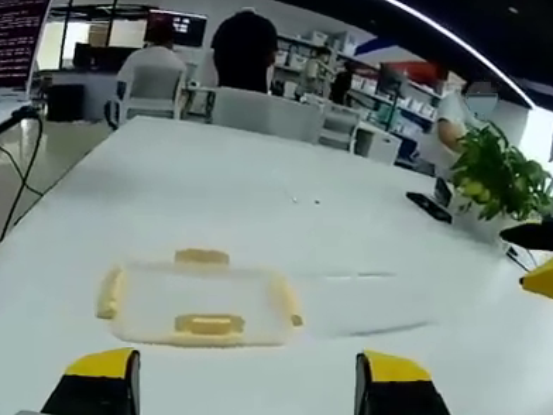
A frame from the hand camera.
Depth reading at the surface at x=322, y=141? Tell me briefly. About 10.4 feet.
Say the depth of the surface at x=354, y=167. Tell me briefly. It's about 3.4 feet away.
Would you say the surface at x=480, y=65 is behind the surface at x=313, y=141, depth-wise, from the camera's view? Yes.
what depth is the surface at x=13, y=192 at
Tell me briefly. I'd say 5.5 feet.
